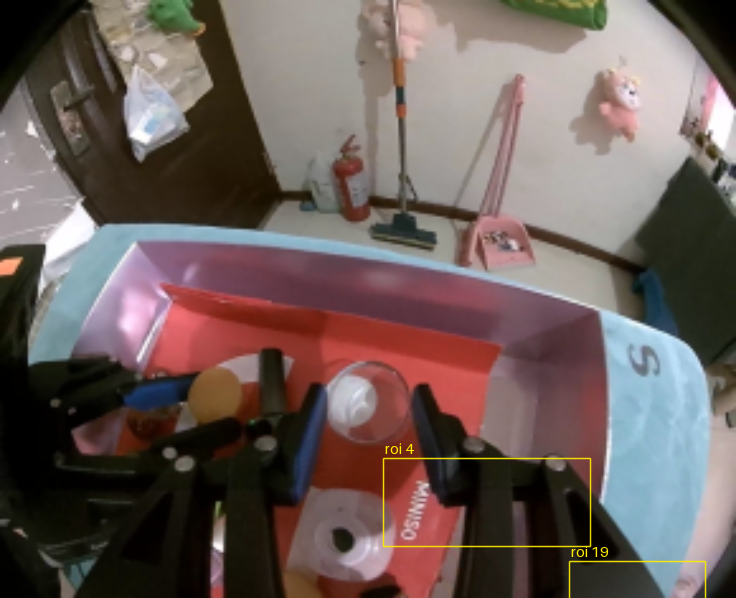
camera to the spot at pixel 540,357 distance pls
0.144 meters.
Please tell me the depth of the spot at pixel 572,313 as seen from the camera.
0.106 meters.
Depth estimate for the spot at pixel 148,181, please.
0.617 meters.
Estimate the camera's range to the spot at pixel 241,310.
0.177 meters.
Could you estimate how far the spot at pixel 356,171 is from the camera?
1.031 meters.
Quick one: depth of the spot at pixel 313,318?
0.163 meters.
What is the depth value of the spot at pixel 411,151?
0.974 meters.
